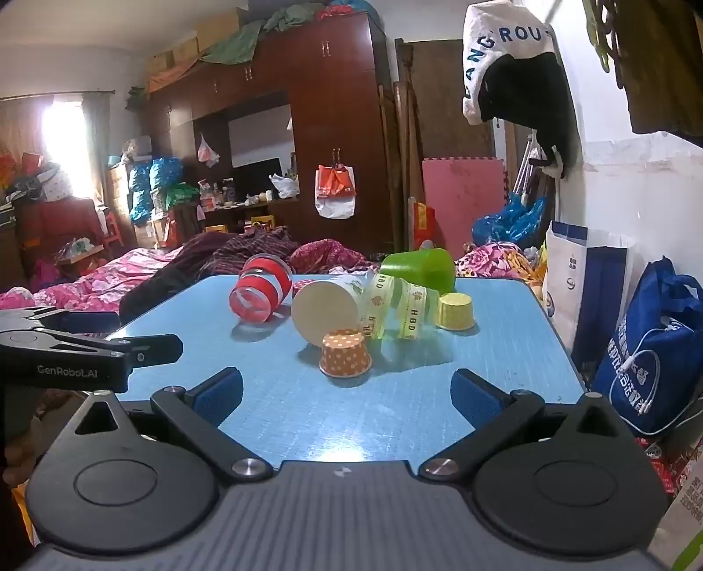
**Question:** Kindly provide the distance between the spot at (352,65) and the spot at (84,179). Give it in m.
**Answer:** It comes to 3.04 m.

**Question:** Camera-wise, the spot at (438,146) or the spot at (230,354), which is closer?
**Answer:** The spot at (230,354) is nearer the lens.

**Question:** What's the 3D distance the spot at (230,354) to the spot at (192,60) (m)?
**Answer:** Best guess: 3.76 m.

